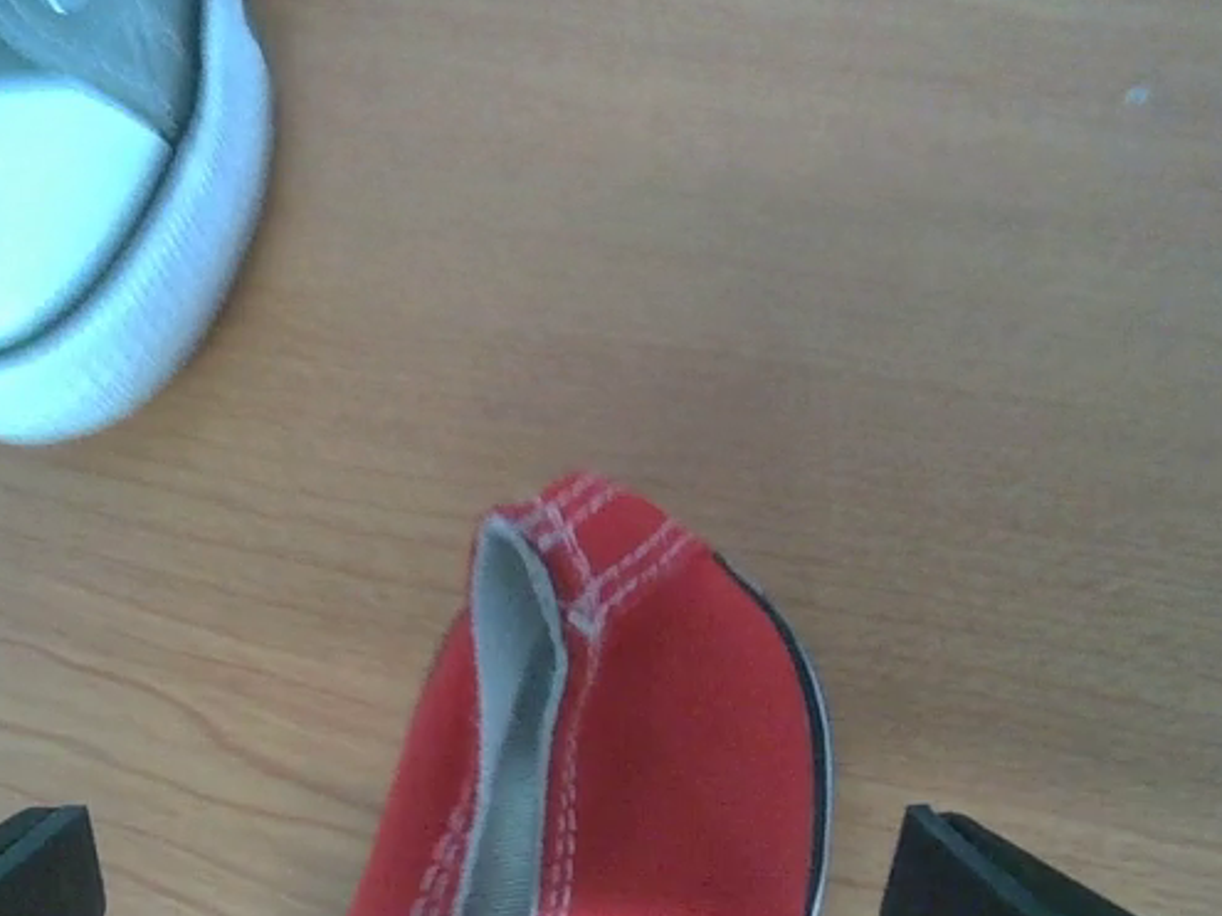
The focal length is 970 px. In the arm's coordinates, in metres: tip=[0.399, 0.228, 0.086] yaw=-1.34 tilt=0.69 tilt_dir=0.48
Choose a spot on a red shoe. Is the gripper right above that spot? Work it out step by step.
Red shoe: at (591, 892)
Spot straight below the gripper: (538, 834)
Gap right in the picture ≈ 0.006 m
Gap up in the picture ≈ -0.008 m
Picture right, in the arm's axes = (cos(yaw), sin(yaw)) = (cos(-1.34), sin(-1.34)) = (0.229, -0.973)
Picture up, in the arm's axes = (-sin(yaw), cos(yaw)) = (0.973, 0.229)
Move = gap right × picture right + gap up × picture up = 0.006 × (0.229, -0.973) + (-0.008) × (0.973, 0.229) = (-0.006, -0.008) m
New position = tip + move = (0.399, 0.228) + (-0.006, -0.008) = (0.393, 0.220) m
Length of the move = √((-0.006)² + (-0.008)²) = 0.010 m
Lined up (within 0.02 m)? 0.010 < 0.02, so yes
